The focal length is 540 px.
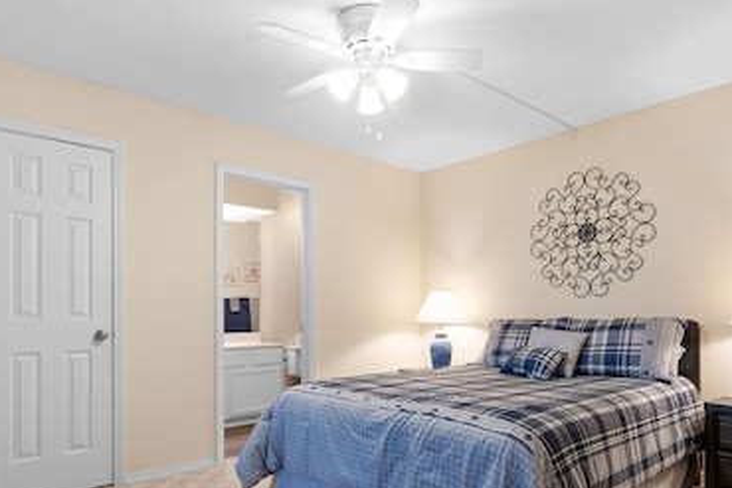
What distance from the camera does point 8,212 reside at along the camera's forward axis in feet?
10.2

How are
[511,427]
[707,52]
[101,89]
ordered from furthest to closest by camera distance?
[101,89] > [707,52] > [511,427]

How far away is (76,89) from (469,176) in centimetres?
307

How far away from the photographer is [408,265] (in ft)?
17.1

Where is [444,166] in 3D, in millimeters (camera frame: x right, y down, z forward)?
(748, -697, 5221)

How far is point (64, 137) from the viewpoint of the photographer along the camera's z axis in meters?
3.35

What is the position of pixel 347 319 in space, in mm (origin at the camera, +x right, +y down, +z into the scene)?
(-153, 667, 4659)

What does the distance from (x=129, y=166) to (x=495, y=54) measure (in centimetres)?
232

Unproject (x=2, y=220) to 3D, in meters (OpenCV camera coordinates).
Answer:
(-1.97, -0.11, 3.09)

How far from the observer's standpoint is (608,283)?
384cm

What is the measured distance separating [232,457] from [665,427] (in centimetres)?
293

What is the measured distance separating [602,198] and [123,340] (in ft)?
11.1

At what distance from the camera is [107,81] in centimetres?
349

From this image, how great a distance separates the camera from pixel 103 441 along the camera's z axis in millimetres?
3257

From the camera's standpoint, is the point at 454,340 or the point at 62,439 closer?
the point at 62,439

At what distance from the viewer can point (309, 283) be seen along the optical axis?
448 centimetres

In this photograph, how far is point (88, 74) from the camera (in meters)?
3.39

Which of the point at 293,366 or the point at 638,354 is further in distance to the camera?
the point at 293,366

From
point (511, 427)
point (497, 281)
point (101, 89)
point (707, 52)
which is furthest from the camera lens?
point (497, 281)

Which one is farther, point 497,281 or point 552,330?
point 497,281

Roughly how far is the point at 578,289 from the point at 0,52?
3886 millimetres

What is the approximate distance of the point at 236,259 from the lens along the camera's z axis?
618 cm

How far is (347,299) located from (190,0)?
2664 millimetres
